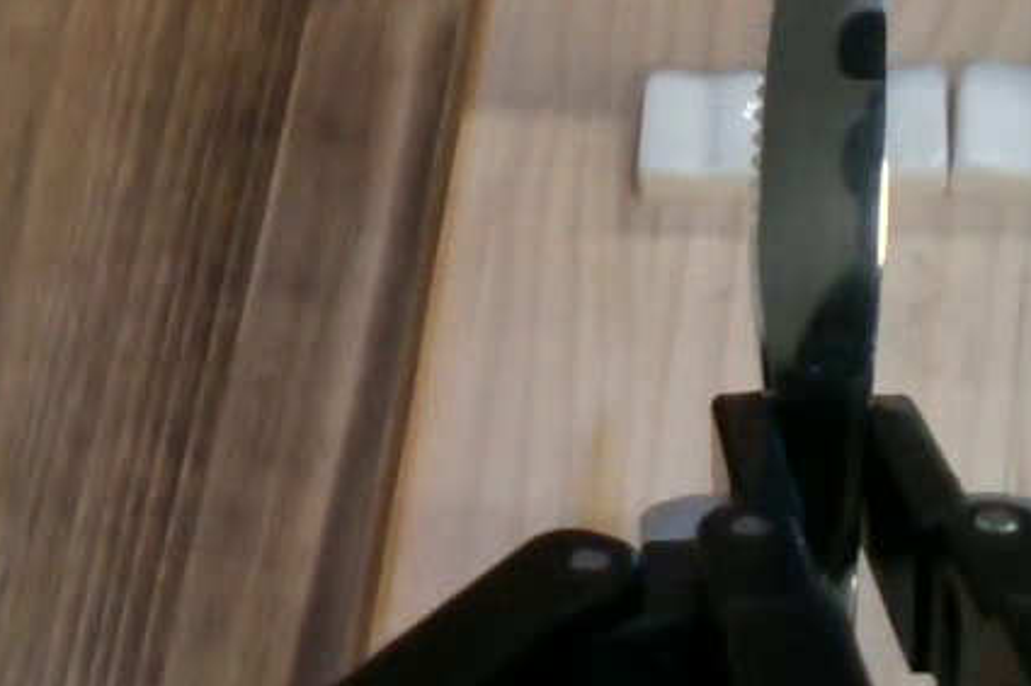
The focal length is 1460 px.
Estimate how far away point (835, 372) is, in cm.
16.4
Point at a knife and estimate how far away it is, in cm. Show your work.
Location: (826, 73)
Edge pixels: (762, 123), (883, 126)
Apparent size = √((883 - 762)² + (126 - 123)²) = 121 px
Physical size ≈ 1.3 cm
Depth = focal length · physical size / apparent size = 1460 · 1.3 / 121 = 15.7 cm
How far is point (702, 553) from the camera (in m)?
0.132
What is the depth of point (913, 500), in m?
0.147
